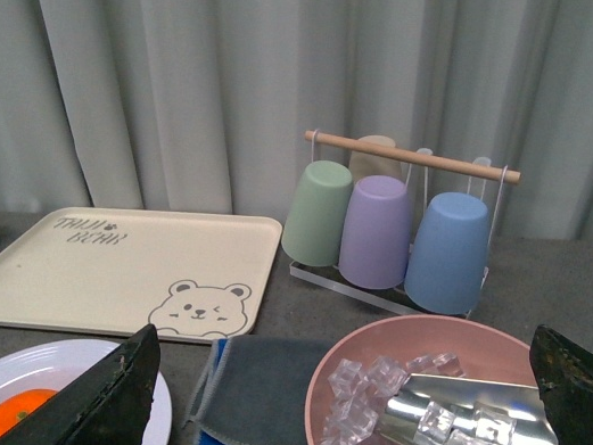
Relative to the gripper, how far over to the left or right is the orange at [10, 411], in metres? Probably 0.237 metres left.
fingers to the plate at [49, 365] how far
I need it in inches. Estimated at 17.0 inches.
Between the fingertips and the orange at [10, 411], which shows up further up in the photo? The fingertips are further up in the photo.
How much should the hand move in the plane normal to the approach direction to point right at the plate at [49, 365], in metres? Move the gripper 0.251 metres left and 0.258 metres down.
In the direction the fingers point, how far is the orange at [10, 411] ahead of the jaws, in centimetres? Looks like 16.2 centimetres.
